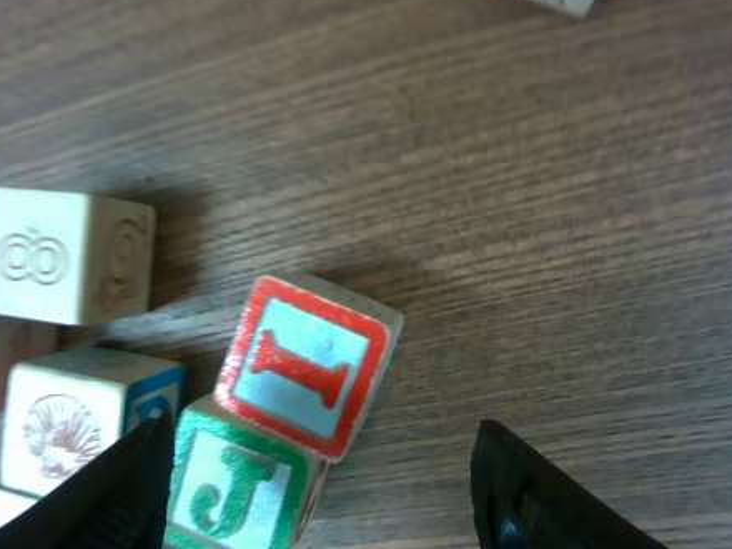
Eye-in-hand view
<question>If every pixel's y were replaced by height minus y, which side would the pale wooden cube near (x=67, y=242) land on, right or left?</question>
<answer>left</answer>
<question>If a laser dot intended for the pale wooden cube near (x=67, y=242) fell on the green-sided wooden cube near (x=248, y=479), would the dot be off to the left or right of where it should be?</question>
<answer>right</answer>
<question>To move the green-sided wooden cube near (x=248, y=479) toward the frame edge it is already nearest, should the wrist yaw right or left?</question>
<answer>right</answer>
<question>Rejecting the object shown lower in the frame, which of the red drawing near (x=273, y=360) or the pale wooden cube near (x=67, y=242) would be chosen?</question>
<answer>the pale wooden cube</answer>
